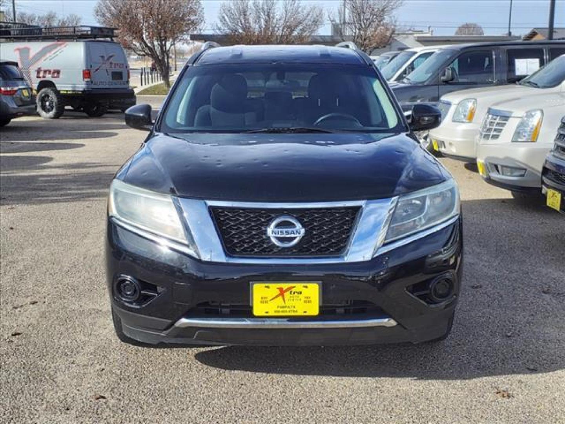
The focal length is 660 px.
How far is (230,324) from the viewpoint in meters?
3.10

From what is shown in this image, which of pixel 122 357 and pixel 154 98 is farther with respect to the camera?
pixel 154 98

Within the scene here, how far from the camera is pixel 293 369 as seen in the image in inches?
141

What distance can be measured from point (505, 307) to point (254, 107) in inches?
85.5

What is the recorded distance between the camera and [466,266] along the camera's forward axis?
5.35 m

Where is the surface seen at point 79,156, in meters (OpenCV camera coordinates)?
(-3.62, -0.99, 11.80)

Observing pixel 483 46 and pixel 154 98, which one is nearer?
pixel 483 46

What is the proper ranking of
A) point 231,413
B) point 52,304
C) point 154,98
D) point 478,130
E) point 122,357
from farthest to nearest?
1. point 154,98
2. point 478,130
3. point 52,304
4. point 122,357
5. point 231,413

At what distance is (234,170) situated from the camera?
3.38m

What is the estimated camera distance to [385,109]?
15.2ft

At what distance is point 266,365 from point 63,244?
124 inches

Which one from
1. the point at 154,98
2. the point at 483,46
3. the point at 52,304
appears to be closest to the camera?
the point at 52,304

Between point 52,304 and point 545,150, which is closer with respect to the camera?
point 52,304

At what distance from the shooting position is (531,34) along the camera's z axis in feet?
155

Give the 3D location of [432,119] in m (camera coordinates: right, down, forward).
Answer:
(1.11, -0.68, 4.90)

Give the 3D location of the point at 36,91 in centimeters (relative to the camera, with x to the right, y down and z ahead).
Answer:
(-726, -355, 1959)

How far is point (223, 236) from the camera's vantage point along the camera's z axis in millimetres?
3133

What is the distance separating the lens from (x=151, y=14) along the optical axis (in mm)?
30234

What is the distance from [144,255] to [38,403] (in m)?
0.90

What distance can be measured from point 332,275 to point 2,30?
22162 mm

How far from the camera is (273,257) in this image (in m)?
3.10

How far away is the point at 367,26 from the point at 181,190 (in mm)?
41943

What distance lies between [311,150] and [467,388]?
1504 mm
